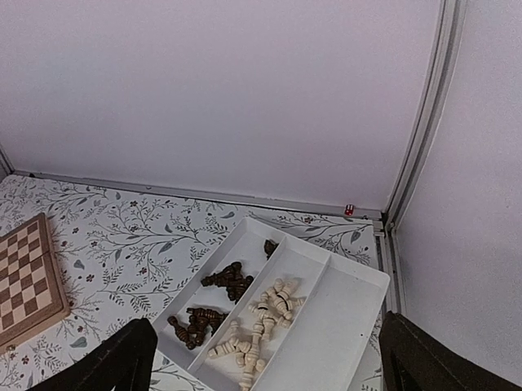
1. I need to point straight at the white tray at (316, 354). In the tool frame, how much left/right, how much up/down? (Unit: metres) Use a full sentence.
In the gripper frame, pointing the fingers straight at the white tray at (316, 354) calls for a shift of 0.072 m to the right and 0.250 m down.
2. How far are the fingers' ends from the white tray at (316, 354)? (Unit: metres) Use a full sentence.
From the fingertips, the distance to the white tray at (316, 354) comes to 0.297 m.
